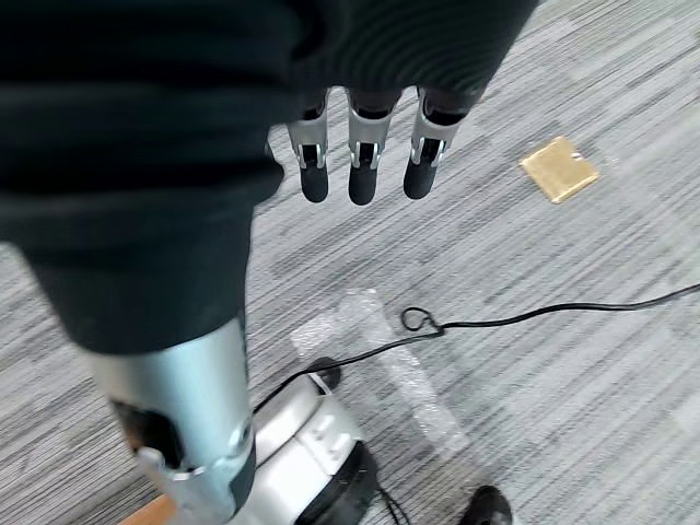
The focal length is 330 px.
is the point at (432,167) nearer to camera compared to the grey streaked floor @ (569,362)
yes

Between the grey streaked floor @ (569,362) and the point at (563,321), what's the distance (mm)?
My estimate is 82 millimetres.

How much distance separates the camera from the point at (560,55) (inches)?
It's about 32.2 inches away.

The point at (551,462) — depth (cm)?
Roughly 60.8 centimetres.

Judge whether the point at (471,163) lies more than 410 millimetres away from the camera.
yes

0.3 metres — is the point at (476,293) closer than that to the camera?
no

